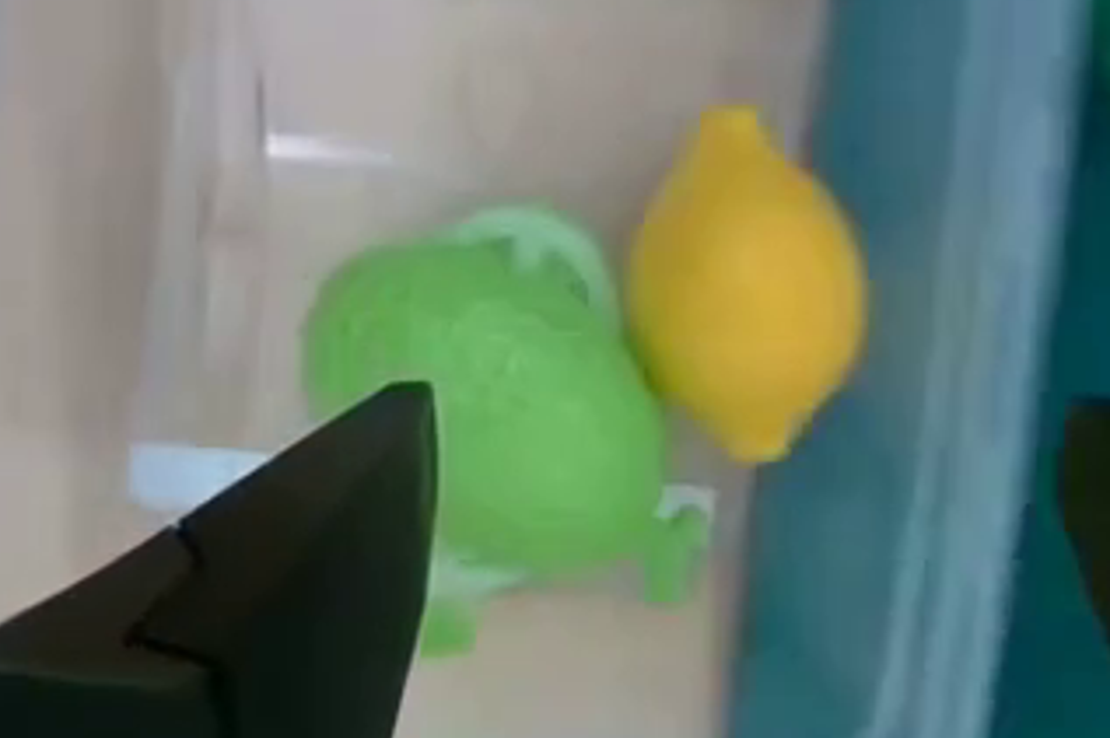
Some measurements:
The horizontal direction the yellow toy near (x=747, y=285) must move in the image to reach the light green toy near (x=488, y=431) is left.
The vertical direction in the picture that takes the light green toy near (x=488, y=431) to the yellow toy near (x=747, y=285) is up.
